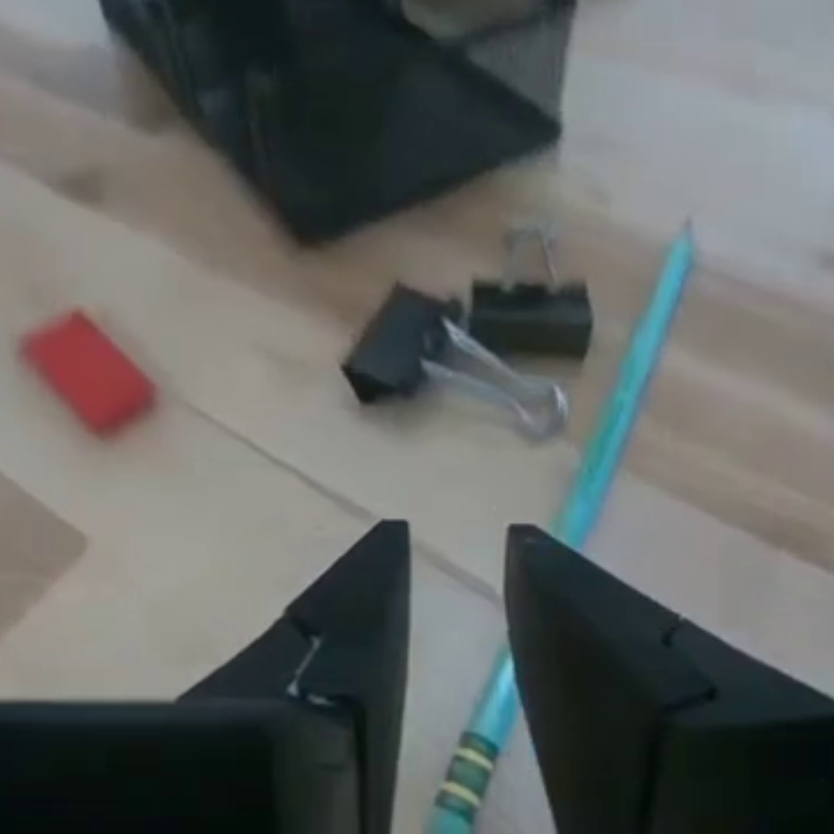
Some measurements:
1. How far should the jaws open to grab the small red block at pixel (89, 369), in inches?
0.8 in.
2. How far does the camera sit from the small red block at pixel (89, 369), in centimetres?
20.8 cm.
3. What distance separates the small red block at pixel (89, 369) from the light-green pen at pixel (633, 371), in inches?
5.9 in.
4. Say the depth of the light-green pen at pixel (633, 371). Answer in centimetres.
20.1 cm.
